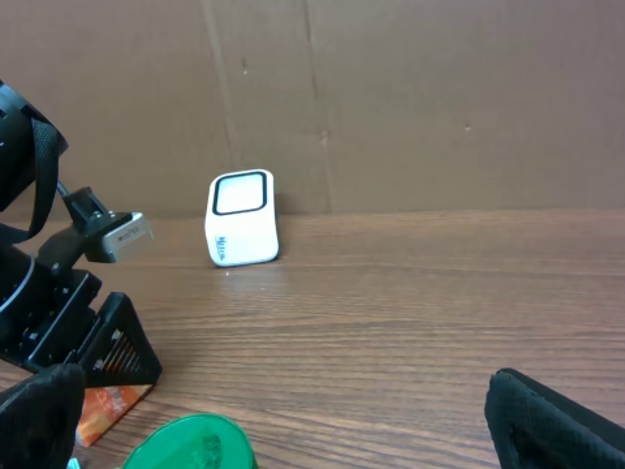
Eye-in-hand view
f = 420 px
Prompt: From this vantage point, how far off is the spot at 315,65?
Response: 56.3 centimeters

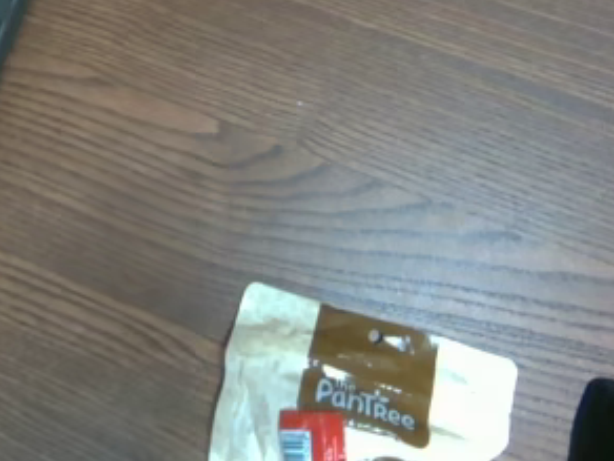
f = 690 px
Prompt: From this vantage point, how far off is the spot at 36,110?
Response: 40.2 centimeters

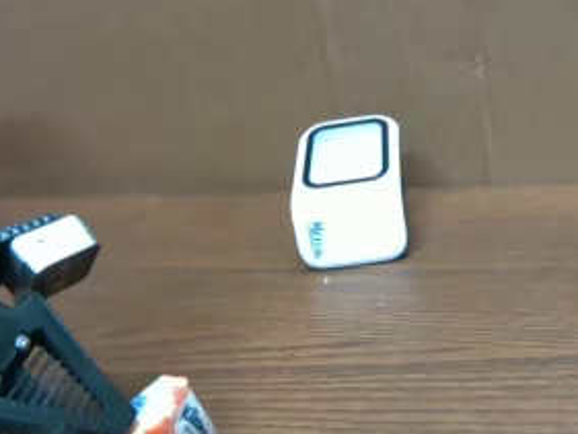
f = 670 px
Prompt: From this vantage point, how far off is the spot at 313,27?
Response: 64.5 centimeters

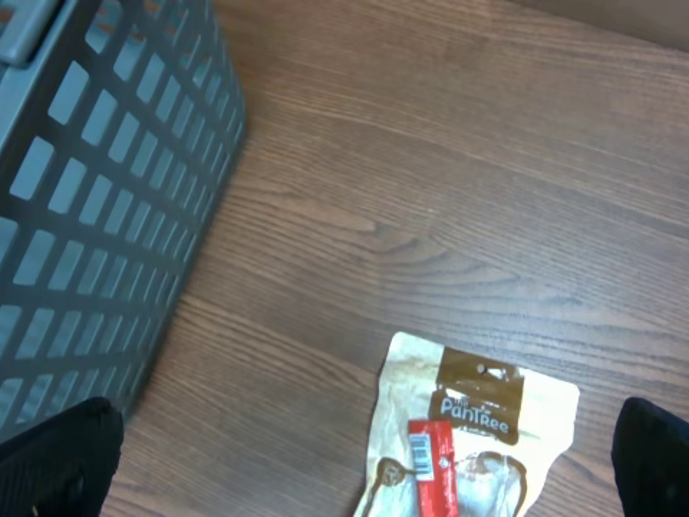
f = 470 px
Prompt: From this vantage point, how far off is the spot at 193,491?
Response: 39.3 centimeters

